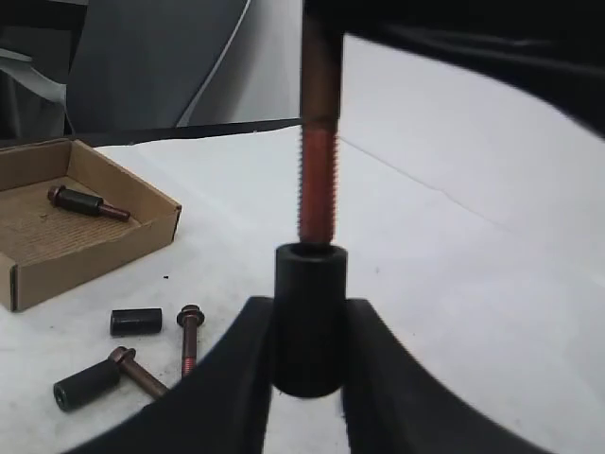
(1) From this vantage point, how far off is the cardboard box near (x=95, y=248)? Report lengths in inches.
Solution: approximately 13.9 inches
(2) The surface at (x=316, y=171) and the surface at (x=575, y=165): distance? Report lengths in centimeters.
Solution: approximately 60.9 centimeters
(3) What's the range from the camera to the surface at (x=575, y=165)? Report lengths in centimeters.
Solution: approximately 60.4 centimeters
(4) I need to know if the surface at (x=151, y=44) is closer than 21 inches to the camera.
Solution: no
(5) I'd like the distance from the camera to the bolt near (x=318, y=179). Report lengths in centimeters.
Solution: approximately 10.6 centimeters
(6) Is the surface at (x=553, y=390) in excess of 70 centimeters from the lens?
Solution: no
